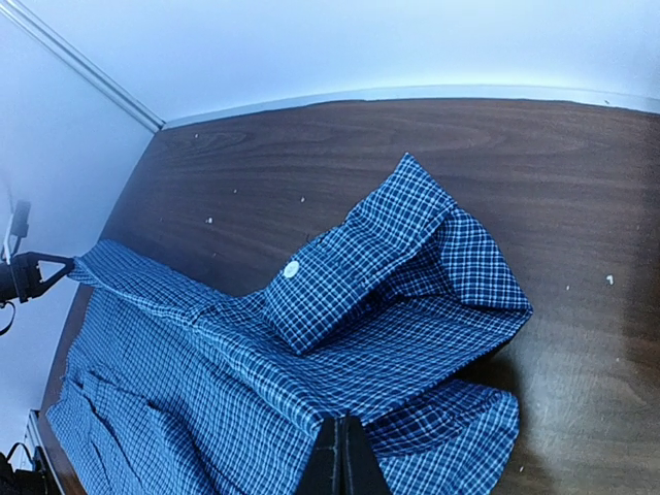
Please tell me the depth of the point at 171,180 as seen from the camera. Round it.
Depth: 51 cm.
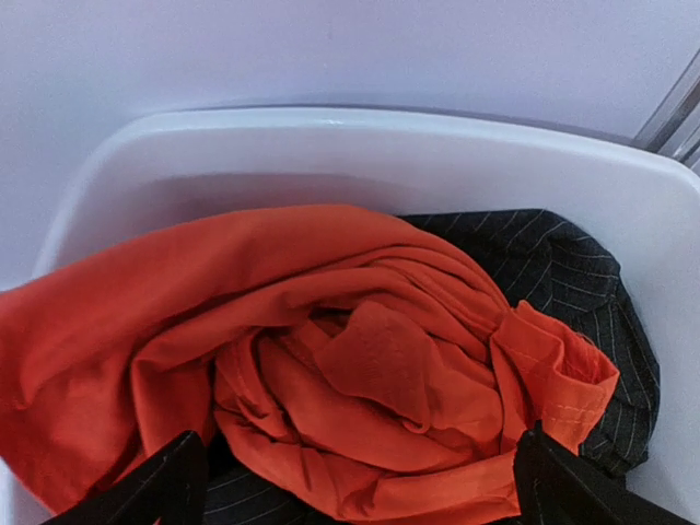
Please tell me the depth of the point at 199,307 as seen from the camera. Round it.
Depth: 12 cm.
